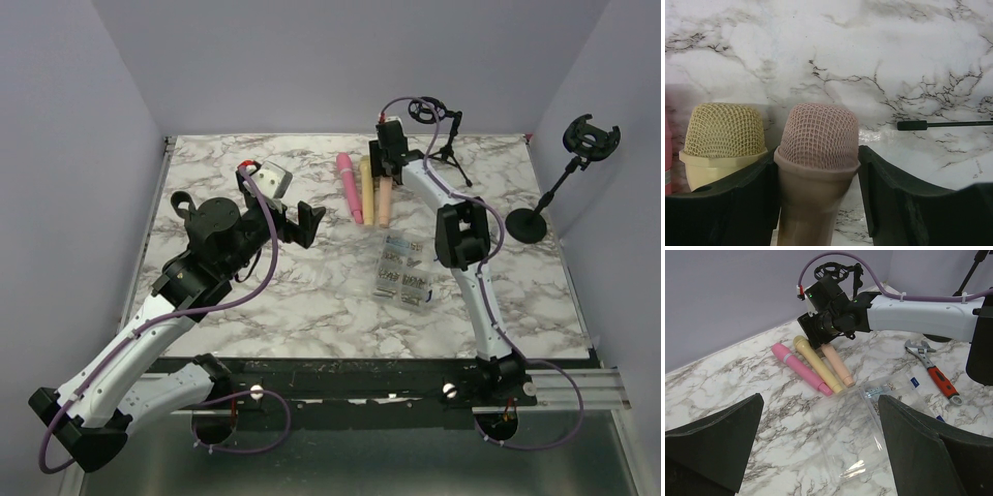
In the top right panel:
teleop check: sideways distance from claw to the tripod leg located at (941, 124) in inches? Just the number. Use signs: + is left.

-4.0

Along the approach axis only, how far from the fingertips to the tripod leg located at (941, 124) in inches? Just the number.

1.1

